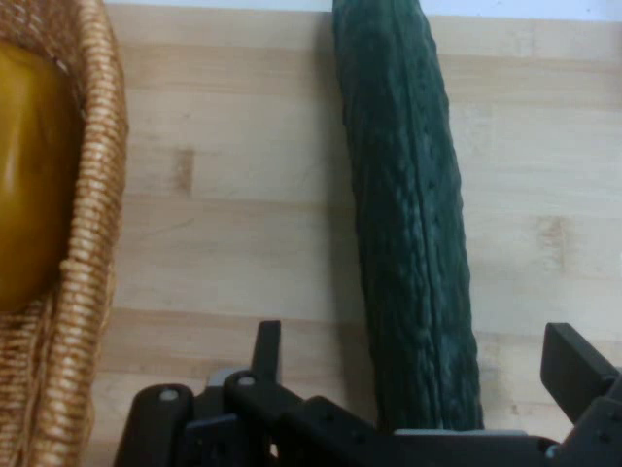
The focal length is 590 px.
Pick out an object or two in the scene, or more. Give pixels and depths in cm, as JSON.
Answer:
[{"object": "cucumber", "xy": [413, 234], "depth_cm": 19.2}]

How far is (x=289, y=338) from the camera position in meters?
0.221

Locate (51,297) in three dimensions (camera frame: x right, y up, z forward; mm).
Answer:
(-94, -23, 215)

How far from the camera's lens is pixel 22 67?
0.199m

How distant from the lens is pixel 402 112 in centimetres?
20.3

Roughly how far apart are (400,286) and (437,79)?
0.259 feet

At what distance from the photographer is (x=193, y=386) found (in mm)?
216

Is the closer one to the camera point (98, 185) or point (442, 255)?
point (98, 185)

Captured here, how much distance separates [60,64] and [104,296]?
0.385 ft

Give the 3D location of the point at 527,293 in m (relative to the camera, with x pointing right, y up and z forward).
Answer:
(0.081, -0.023, 0.224)

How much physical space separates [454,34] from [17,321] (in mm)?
210

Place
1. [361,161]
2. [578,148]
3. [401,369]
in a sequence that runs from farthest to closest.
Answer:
[578,148] > [361,161] > [401,369]

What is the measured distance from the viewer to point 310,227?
233 mm

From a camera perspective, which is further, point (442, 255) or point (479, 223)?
point (479, 223)

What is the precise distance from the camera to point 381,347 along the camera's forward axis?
0.633ft

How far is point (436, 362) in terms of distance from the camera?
18.2 cm

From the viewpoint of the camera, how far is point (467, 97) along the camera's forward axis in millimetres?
248
